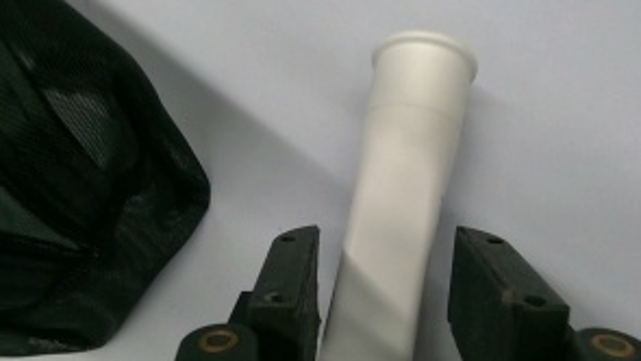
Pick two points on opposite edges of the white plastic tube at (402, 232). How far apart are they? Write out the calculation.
Physical span ~ 1.5 cm
Endpoints: (351, 221), (431, 238)
Span in pixels = sqrt((431 - 351)**2 + (238 - 221)**2) = 82 px
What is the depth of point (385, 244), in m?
0.087
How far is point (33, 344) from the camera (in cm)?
10.5
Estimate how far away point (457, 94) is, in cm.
11.1
